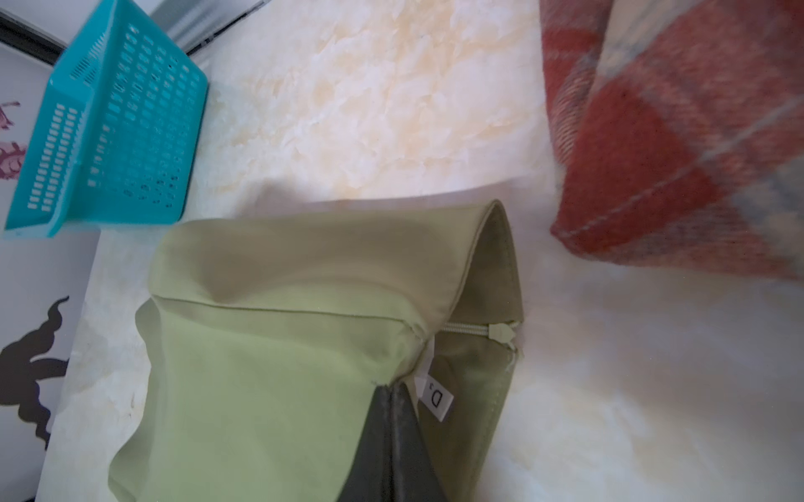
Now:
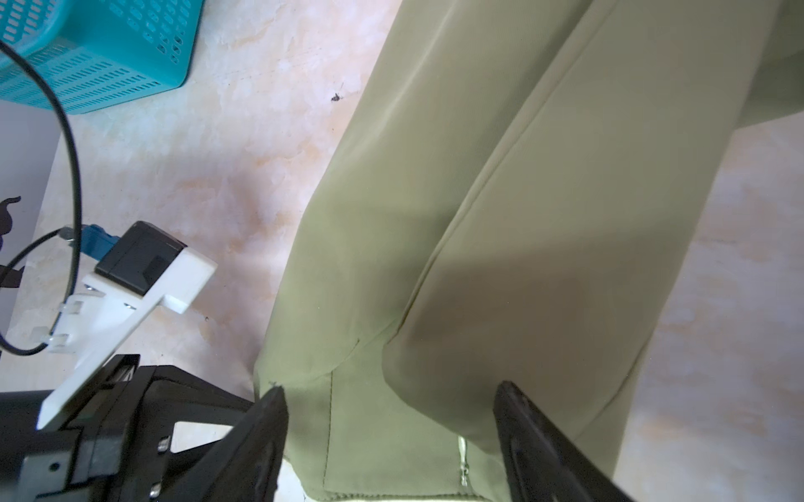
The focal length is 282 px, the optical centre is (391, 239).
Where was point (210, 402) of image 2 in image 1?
out of view
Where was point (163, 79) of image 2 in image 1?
[161, 222]
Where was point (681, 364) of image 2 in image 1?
out of view
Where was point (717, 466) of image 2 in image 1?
out of view
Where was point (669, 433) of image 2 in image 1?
out of view
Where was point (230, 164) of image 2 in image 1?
hidden
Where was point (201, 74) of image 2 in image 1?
[193, 212]
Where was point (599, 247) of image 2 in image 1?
out of view
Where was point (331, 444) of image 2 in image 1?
out of view
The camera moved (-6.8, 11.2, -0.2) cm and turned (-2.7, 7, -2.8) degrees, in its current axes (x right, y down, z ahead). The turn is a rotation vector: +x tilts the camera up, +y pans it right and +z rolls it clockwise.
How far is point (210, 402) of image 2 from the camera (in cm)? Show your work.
Same point in image 1: out of view, so can't triangulate
Depth by eye ≈ 17.0 cm
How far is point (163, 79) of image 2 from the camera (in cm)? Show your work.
Same point in image 1: (161, 222)
Lens distortion: small, but non-square pixels can throw off triangulation
Depth by eye ≈ 30.1 cm
